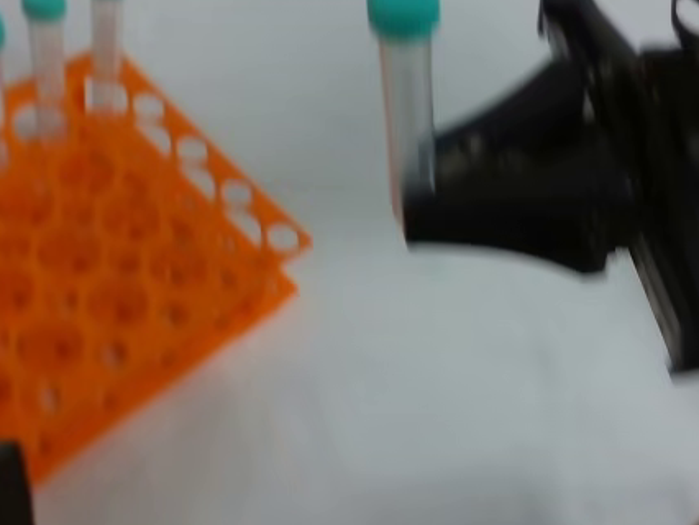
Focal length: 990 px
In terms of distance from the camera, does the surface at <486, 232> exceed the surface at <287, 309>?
Nope.
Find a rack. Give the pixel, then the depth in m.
<53, 292>, 0.475 m
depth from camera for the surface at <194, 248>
Looks like 0.506 m.
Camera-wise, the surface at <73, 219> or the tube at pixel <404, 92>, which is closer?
The tube at pixel <404, 92>, by the look of it.
